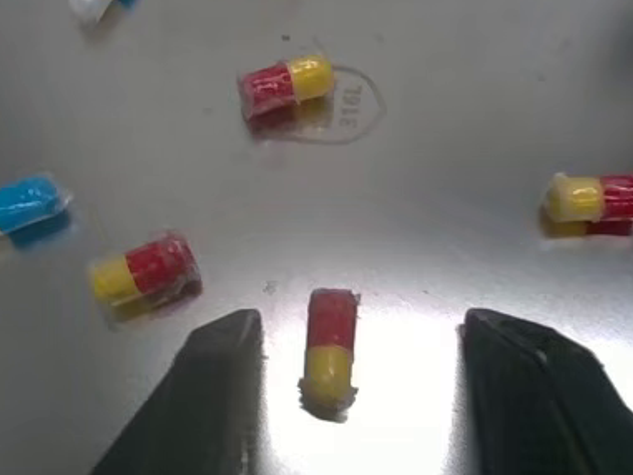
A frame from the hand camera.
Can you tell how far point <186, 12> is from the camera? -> 13.6 centimeters.
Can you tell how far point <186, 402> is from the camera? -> 7.5 centimeters.
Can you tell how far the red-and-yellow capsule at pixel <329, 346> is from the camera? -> 9.6 centimeters.
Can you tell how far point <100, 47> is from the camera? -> 13.2 centimeters.
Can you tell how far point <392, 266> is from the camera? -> 10.7 centimeters.
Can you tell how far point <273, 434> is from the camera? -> 9.4 centimeters.
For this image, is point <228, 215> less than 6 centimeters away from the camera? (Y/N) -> N.
